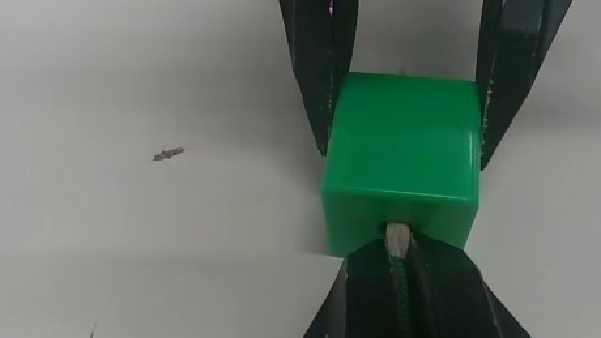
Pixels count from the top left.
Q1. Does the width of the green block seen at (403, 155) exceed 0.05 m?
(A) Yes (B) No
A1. B

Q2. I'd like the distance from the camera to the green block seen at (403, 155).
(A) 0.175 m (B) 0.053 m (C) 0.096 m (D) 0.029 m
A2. C

